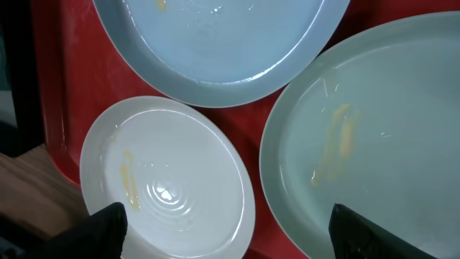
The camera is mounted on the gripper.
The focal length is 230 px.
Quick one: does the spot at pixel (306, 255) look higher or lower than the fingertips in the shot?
Lower.
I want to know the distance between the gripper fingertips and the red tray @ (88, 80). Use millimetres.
220 mm.
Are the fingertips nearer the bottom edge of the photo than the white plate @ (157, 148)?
Yes.
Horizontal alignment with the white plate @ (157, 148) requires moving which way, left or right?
Left.
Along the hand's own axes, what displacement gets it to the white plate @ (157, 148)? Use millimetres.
Left by 68 mm, then down by 39 mm, then forward by 123 mm.
